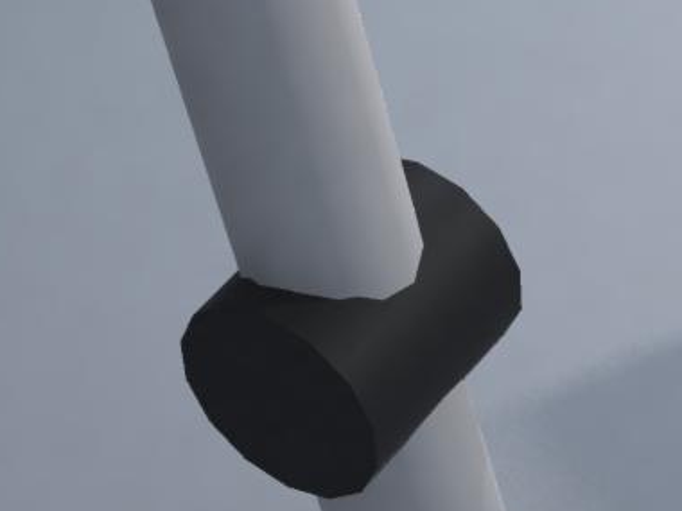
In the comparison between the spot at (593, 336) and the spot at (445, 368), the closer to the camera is the spot at (445, 368).
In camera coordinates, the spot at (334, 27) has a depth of 912 millimetres.
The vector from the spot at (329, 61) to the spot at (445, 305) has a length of 114 millimetres.
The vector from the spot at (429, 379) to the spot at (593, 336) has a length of 300 millimetres.
